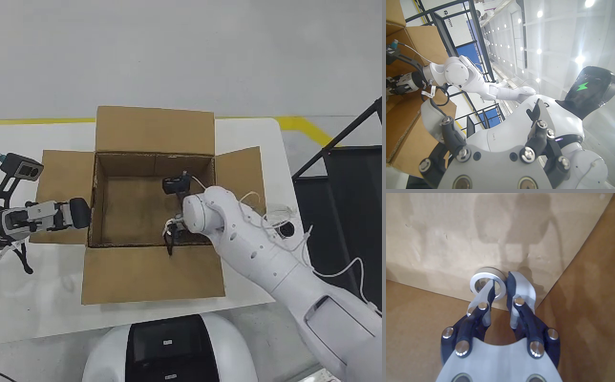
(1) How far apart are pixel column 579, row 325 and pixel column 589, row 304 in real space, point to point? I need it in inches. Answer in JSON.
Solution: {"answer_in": 0.8}
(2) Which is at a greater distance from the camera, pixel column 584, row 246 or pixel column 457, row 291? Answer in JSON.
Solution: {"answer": "pixel column 457, row 291"}
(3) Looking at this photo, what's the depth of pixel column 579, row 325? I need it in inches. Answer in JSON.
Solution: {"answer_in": 3.1}
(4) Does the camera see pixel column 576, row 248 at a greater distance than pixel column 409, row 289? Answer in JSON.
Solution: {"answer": false}
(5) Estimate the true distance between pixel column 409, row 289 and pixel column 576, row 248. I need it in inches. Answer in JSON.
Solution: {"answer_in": 10.2}
